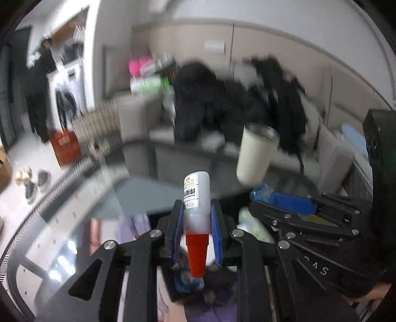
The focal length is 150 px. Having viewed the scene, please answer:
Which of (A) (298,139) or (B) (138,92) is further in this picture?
(B) (138,92)

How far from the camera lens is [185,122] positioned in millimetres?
725

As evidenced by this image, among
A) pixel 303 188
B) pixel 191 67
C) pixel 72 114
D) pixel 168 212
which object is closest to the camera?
pixel 168 212

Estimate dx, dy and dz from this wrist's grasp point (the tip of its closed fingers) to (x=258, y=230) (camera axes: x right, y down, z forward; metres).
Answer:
(0.089, 0.059, 0.062)

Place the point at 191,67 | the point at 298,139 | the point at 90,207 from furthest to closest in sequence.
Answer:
the point at 191,67, the point at 298,139, the point at 90,207

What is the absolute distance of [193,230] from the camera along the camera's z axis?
10.5 cm

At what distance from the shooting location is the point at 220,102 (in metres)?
0.79

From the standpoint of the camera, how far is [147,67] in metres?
0.97

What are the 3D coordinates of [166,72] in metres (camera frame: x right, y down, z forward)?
(-0.240, -0.719, 1.001)

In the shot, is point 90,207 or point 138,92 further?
point 138,92

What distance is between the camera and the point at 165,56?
102.6 centimetres

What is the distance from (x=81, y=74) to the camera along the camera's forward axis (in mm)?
833

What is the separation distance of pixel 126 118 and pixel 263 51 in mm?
1186

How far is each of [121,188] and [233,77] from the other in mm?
979

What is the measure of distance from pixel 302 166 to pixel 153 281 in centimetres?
80.1

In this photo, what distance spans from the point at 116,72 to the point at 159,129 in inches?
29.87

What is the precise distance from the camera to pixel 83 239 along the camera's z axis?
186 mm

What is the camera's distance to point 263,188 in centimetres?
14.8

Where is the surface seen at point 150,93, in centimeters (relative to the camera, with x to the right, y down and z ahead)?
(-27.1, -41.4, 78.6)

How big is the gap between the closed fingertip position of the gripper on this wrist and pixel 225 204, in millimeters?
106

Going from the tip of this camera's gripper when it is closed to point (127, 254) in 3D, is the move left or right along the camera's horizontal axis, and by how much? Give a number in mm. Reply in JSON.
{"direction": "left", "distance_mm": 37}

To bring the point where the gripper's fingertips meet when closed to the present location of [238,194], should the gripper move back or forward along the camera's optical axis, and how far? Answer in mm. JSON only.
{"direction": "forward", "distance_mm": 97}

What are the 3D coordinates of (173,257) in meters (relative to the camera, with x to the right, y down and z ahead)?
(-0.012, 0.047, 0.066)

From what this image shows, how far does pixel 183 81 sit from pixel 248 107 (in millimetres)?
469

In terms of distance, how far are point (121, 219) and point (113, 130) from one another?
2.850 ft

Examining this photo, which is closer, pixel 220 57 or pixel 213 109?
pixel 213 109

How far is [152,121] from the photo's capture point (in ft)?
2.57
